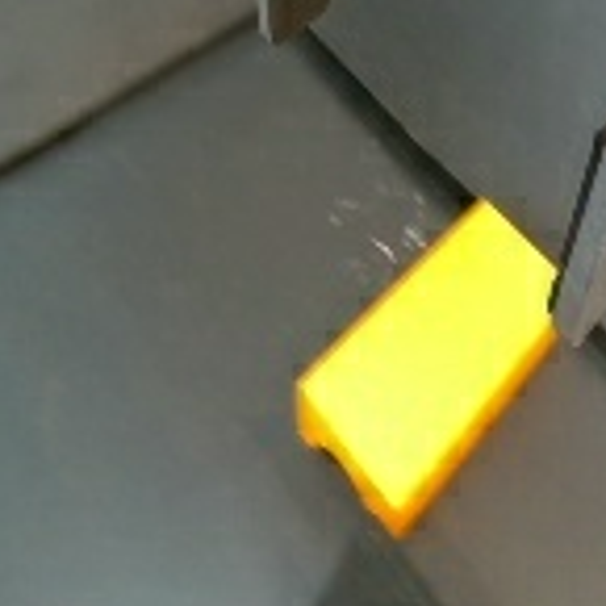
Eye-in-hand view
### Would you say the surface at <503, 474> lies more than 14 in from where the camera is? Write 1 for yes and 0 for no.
0

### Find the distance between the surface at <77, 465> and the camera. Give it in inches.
It's 9.7 in away.

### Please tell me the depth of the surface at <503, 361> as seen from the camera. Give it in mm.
The camera is 229 mm from the surface at <503, 361>.

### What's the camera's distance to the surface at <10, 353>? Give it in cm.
That's 26.8 cm.

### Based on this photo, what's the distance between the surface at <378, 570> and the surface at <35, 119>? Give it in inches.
My estimate is 8.6 in.

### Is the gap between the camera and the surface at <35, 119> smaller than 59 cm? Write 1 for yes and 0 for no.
1

